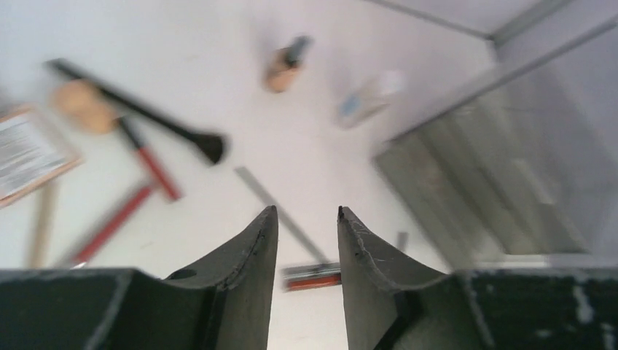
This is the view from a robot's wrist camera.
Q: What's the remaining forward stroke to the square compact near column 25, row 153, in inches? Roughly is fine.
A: 4 inches
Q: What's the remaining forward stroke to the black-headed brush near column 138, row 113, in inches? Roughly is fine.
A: 7 inches
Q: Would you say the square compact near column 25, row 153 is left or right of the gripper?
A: left
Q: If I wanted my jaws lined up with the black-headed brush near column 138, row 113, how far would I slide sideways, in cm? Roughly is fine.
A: 18 centimeters to the left
